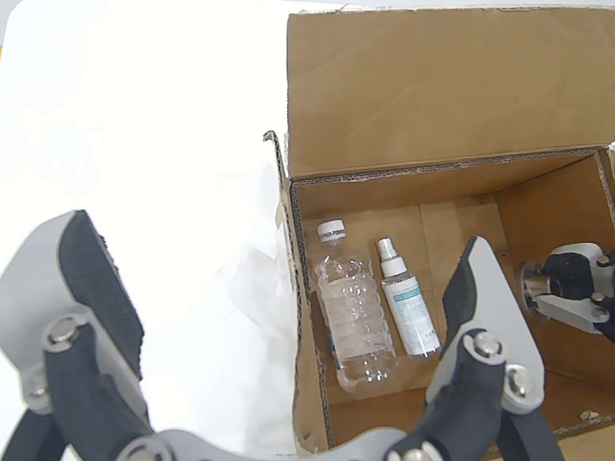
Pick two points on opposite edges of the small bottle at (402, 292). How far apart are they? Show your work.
Physical span ≈ 13.9 cm
Edges: (382, 239), (426, 356)
Span in the image = √((426 - 382)² + (356 - 239)²) = 125 px
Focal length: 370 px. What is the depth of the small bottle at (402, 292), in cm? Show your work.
Distance from the camera = focal length · physical span / span in the image = 370 · 13.9 / 125 = 41.1 cm
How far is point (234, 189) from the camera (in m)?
0.453
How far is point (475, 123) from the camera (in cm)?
28.5
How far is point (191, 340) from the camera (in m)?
0.420
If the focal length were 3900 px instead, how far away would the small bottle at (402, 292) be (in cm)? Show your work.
Distance from the camera = focal length · physical span / span in the image = 3900 · 13.9 / 125 = 433.7 cm
